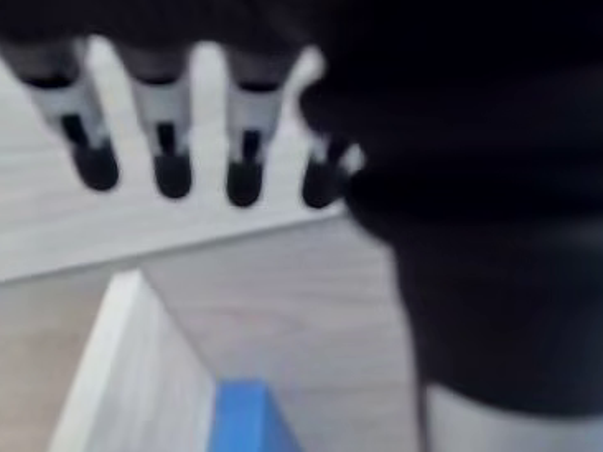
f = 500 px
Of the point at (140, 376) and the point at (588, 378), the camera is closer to the point at (588, 378).
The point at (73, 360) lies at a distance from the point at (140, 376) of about 11.1 cm.
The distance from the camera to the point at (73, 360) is 32.0 cm.
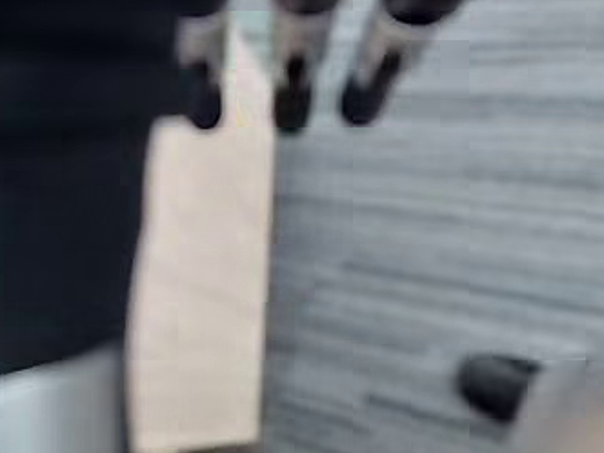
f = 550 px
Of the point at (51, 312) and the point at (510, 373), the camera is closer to the point at (51, 312).
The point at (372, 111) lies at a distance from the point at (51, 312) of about 13.3 cm.
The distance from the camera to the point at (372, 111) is 17.4 cm.
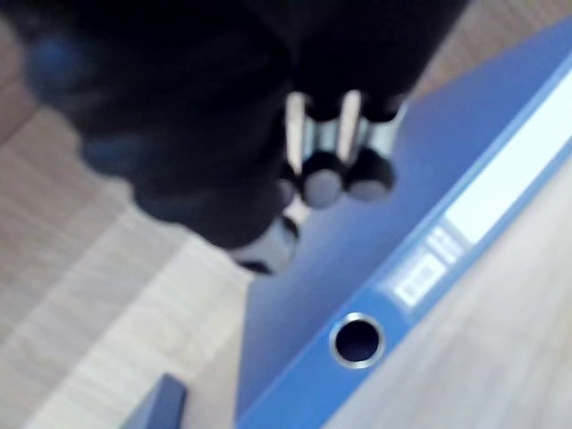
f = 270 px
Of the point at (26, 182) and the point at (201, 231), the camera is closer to the point at (201, 231).
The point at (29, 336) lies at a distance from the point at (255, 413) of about 34.9 cm.
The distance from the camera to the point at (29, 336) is 32.1 cm.
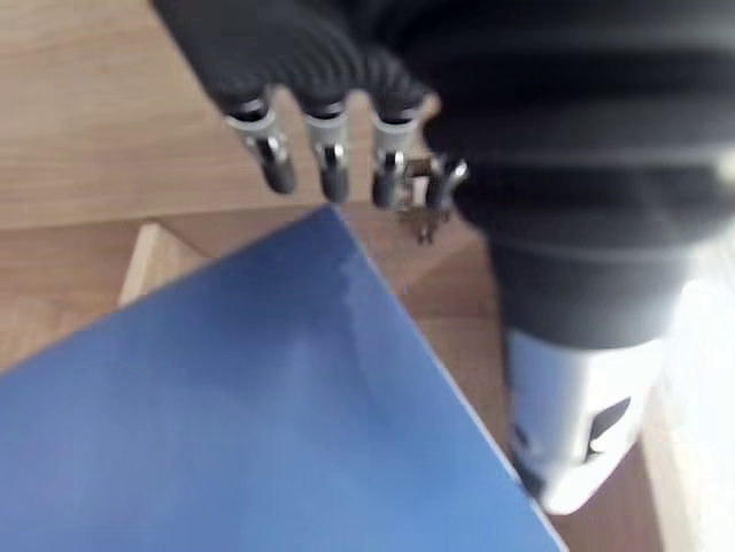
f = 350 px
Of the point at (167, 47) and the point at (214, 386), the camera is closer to the point at (214, 386).
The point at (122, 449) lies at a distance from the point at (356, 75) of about 12.3 cm.
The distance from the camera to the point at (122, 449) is 10.6 cm.
